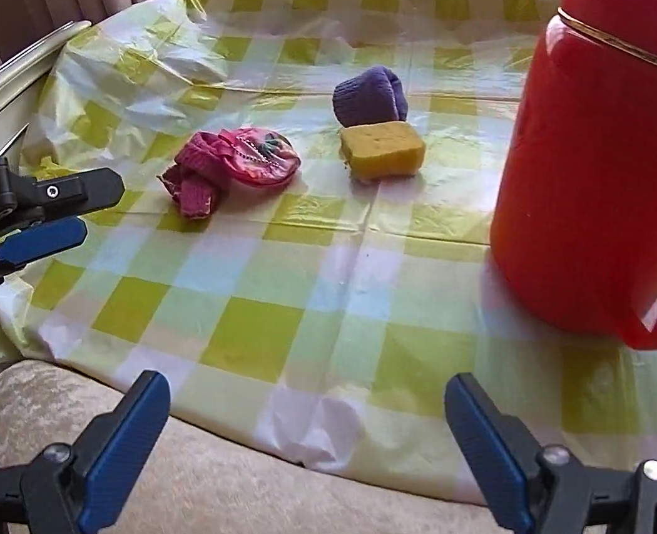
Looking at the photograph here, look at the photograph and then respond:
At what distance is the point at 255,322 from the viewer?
0.808 ft

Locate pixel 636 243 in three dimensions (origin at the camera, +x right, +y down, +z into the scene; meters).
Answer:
(0.143, -0.011, 0.136)

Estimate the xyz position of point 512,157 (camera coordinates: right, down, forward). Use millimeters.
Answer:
(105, -62, 196)

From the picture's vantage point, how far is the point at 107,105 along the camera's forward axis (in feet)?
1.36

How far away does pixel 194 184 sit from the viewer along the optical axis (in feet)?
1.07

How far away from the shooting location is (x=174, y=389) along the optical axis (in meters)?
0.22

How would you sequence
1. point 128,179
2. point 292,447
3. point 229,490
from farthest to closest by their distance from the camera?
point 128,179 → point 292,447 → point 229,490

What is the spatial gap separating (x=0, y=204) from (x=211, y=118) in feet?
1.36

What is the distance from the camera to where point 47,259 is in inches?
12.50

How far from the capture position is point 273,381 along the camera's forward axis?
21.6 cm

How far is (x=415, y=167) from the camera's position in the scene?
315mm

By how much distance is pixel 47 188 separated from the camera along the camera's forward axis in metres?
0.12

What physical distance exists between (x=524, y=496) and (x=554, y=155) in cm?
15.1

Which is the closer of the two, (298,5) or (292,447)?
(292,447)

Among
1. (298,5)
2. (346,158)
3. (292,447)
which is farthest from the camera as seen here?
(298,5)

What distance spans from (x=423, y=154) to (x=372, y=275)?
0.418 ft

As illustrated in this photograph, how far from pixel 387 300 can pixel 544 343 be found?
10.5 centimetres

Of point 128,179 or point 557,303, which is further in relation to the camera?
point 128,179

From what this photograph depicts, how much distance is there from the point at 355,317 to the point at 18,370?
265 millimetres

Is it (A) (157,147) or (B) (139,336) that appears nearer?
(B) (139,336)

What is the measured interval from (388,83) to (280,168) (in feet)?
0.44

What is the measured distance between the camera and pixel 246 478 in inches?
6.06

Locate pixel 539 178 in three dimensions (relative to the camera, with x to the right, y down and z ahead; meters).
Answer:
(0.106, -0.044, 0.169)
